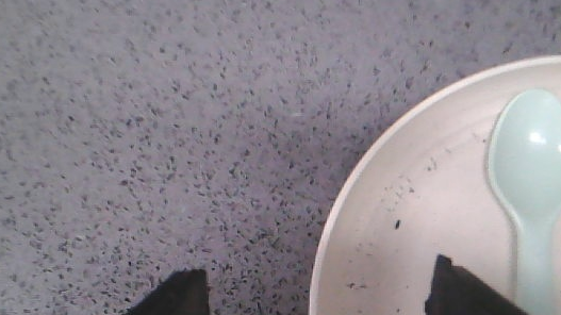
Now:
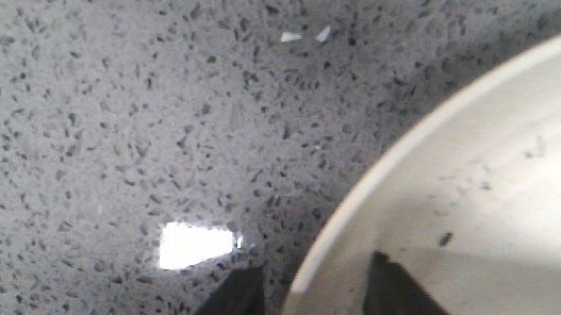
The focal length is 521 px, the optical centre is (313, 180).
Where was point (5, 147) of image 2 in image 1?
[132, 175]
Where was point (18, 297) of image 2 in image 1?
[130, 262]
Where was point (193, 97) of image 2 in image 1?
[240, 146]
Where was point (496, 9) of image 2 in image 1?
[405, 99]
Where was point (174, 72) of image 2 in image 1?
[230, 133]
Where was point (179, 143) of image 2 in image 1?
[230, 171]
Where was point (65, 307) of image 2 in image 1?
[158, 268]
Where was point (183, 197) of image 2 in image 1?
[231, 201]
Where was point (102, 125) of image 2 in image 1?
[189, 162]
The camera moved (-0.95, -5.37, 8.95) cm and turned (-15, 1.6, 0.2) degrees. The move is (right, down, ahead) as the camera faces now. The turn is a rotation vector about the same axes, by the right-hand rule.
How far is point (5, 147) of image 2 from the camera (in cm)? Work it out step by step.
Same point in image 1: (132, 175)
Lens distortion: small
Corrected for the turn = (132, 175) rotated by (15, -1.6, -0.2) degrees = (108, 35)
Parallax in y = 35 - 147 = -112 px
Pixels from centre = 35 - 180 = -145 px
Depth = (focal length × move down - pixels from centre × move ahead) / parallax = (521 × (-5.37) - (-145) × 8.95) / (-112) = (-2797.77 - (-1297.75)) / (-112) = -1500.02 / (-112) = 13.4 cm
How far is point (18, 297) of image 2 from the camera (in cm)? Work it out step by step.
Same point in image 1: (130, 262)
Lens distortion: small
Corrected for the turn = (130, 262) rotated by (15, -1.6, -0.2) degrees = (115, 126)
Parallax in y = 126 - 297 = -171 px
Pixels from centre = 126 - 180 = -54 px
Depth = (focal length × move down - pixels from centre × move ahead) / parallax = (521 × (-5.37) - (-54) × 8.95) / (-171) = (-2797.77 - (-483.3)) / (-171) = -2314.47 / (-171) = 13.5 cm
